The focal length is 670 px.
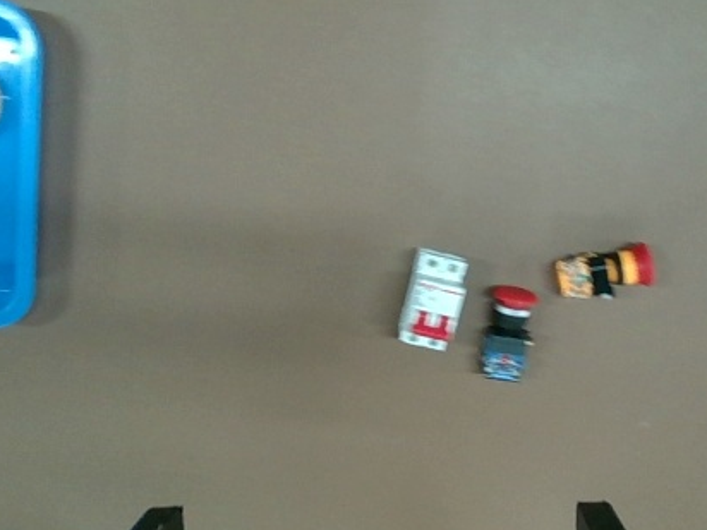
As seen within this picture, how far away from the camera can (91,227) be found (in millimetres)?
594

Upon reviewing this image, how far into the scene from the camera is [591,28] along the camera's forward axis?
0.525 m

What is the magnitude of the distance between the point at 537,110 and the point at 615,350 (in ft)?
0.735

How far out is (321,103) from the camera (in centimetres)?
55.6

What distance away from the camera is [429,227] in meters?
0.568

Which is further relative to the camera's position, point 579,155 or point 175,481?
point 175,481

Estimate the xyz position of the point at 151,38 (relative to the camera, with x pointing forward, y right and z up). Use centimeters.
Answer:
(55.9, -16.2, 18.4)

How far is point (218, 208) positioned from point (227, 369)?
5.69 inches

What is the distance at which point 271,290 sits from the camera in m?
0.591

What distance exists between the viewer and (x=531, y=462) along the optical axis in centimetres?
60.2

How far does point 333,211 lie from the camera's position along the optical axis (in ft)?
1.878

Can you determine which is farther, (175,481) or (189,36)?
(175,481)

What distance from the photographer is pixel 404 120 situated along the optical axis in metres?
0.554

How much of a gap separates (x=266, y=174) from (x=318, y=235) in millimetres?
67

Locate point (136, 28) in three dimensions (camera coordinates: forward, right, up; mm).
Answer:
(558, -174, 192)

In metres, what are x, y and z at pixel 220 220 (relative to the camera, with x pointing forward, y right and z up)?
(0.583, -0.112, 0.038)

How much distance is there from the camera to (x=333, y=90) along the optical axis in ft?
1.816

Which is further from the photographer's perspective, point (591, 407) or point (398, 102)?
point (591, 407)

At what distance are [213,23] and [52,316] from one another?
291mm

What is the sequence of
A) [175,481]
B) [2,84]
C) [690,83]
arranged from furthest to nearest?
[175,481]
[2,84]
[690,83]

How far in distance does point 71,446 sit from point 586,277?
1.603ft

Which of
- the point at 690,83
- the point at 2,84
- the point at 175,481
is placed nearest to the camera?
the point at 690,83

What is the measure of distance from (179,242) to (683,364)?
18.14 inches
